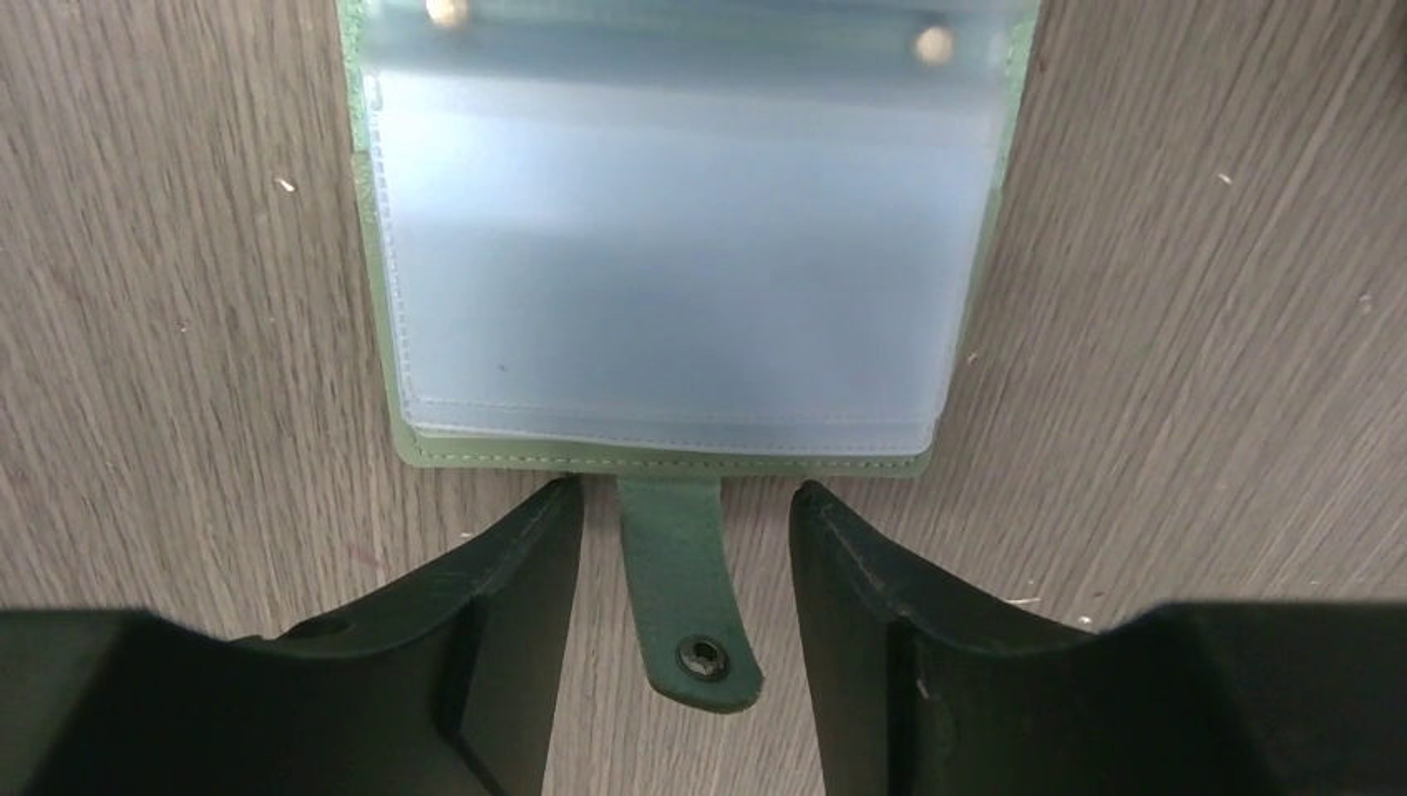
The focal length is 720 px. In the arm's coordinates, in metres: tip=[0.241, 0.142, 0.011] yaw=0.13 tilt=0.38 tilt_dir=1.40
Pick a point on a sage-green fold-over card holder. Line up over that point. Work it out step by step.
Sage-green fold-over card holder: at (681, 181)
Where the gripper would land: (680, 493)
Error right in the picture: about 0.000 m
Error up in the picture: about 0.066 m
Picture right, in the arm's axes = (cos(yaw), sin(yaw)) = (cos(0.13), sin(0.13)) = (0.992, 0.130)
Picture up, in the arm's axes = (-sin(yaw), cos(yaw)) = (-0.130, 0.992)
Move = error right * picture right + error up * picture up = 0.000 * (0.992, 0.130) + 0.066 * (-0.130, 0.992) = (-0.009, 0.065) m
Goal = tip + move = (0.241, 0.142) + (-0.009, 0.065) = (0.232, 0.207) m
Length of the move = sqrt((-0.009)^2 + 0.065^2) = 0.066 m
Lined up to begin with (within 0.02 m)? 0.066 >= 0.02, so no
